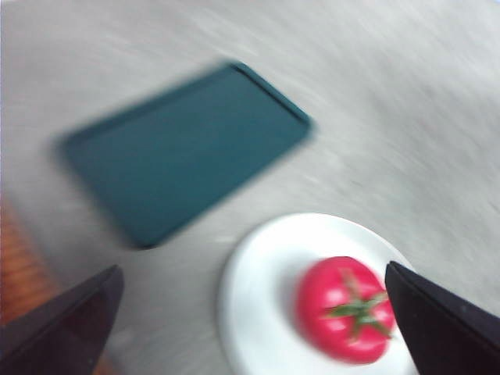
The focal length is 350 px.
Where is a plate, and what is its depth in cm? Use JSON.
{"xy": [262, 343], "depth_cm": 29.4}
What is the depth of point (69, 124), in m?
0.391
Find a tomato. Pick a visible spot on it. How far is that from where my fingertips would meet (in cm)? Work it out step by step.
Where the fingertips would meet: at (258, 273), depth ≈ 12.3 cm
Tomato: at (344, 312), depth ≈ 26.0 cm
Forward = object depth - fingertip depth = 26.0 - 12.3 = 13.7 cm
Right of the fingertips ≈ 6.4 cm
Down from the fingertips ≈ 6.2 cm
Straight-line distance = √(forward² + right² + down²) = √(13.7² + 6.4² + 6.2²) = 16.3 cm
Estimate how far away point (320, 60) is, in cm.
52.6
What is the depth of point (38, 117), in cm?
39.1
